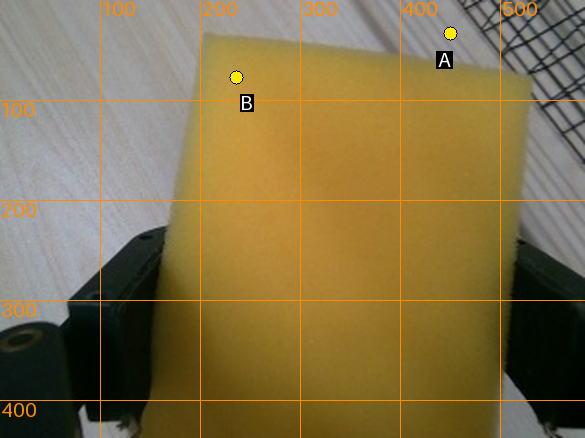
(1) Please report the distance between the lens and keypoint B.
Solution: ~71 millimeters
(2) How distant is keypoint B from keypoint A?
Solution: ~135 millimeters
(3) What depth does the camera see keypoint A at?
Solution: ~168 millimeters
